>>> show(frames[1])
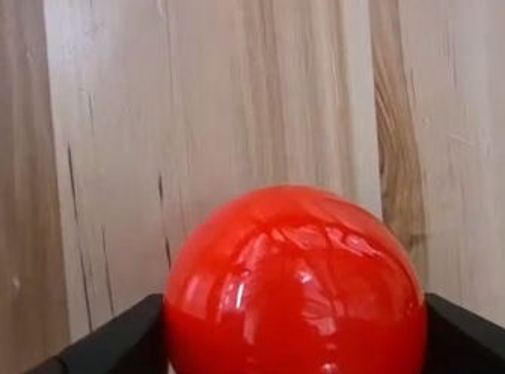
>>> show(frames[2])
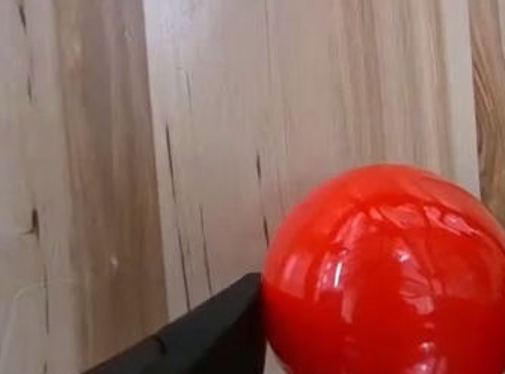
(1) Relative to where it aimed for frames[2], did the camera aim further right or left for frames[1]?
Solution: right
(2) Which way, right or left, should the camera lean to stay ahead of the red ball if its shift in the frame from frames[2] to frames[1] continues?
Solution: left
